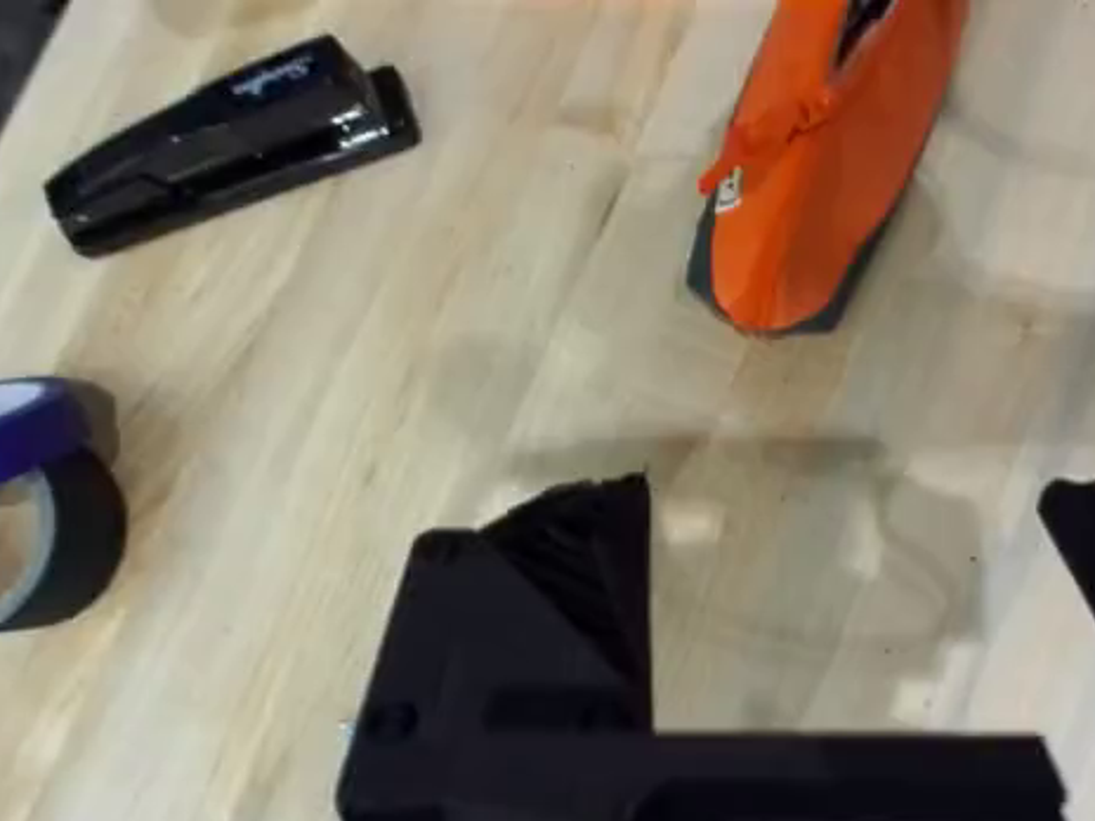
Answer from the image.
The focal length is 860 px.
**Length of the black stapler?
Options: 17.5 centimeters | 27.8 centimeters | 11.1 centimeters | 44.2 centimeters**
17.5 centimeters

